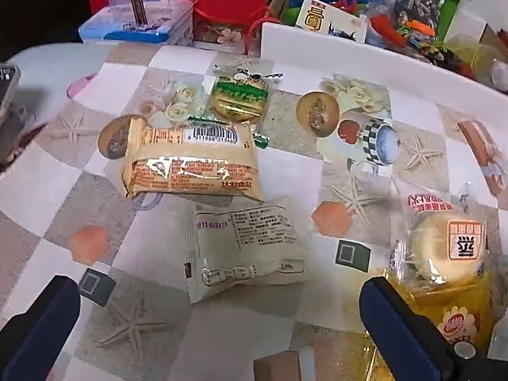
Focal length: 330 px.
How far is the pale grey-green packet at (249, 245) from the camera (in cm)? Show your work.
Physical size ≈ 7.3 cm
Opposite edges: (185, 256), (297, 237)
Apparent size = √((297 − 185)² + (256 − 237)²) = 114 px
Distance = focal length × physical size ÷ apparent size = 330 × 7.3 ÷ 114 = 21.1 cm
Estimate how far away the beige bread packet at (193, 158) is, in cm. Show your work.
Physical size ≈ 9.6 cm
Opposite edges: (123, 156), (256, 160)
Apparent size = √((256 − 123)² + (160 − 156)²) = 133 px
Distance = focal length × physical size ÷ apparent size = 330 × 9.6 ÷ 133 = 23.8 cm
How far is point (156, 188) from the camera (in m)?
0.229
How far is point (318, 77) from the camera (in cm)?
31.2
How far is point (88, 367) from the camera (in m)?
0.171
